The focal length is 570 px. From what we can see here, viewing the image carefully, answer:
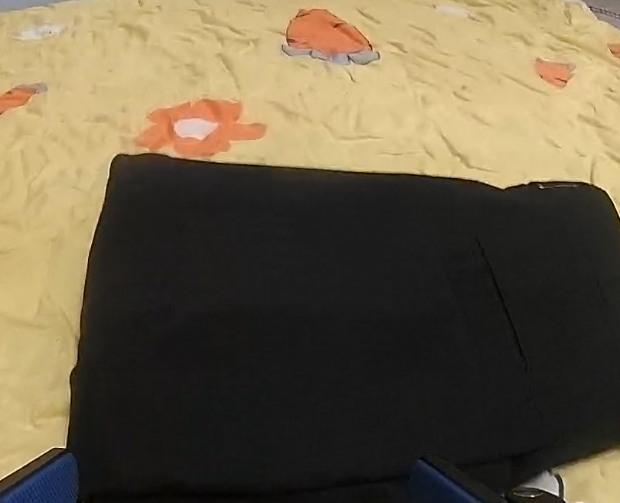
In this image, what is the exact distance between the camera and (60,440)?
19.9 centimetres

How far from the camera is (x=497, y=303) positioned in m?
0.240

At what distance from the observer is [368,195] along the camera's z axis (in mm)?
285

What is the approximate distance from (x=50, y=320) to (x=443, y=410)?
18.0cm

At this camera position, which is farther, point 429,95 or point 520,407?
point 429,95

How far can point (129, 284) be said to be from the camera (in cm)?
22.8

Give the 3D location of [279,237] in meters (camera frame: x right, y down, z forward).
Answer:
(-0.014, -0.006, 0.259)

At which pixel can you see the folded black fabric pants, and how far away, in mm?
(337, 330), 215 mm

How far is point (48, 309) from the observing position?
10.01 inches

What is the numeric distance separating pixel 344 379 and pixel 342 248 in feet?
0.240

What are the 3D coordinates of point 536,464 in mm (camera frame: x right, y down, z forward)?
(87, 77, 193)

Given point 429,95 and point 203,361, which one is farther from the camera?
point 429,95

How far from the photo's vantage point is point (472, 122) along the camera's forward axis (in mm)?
452

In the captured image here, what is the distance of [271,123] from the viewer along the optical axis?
0.417 m

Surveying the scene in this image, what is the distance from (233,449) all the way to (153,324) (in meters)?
0.059

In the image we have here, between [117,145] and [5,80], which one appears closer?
[117,145]

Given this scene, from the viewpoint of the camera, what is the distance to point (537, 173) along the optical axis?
398 millimetres

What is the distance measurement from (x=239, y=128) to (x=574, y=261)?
0.247 m
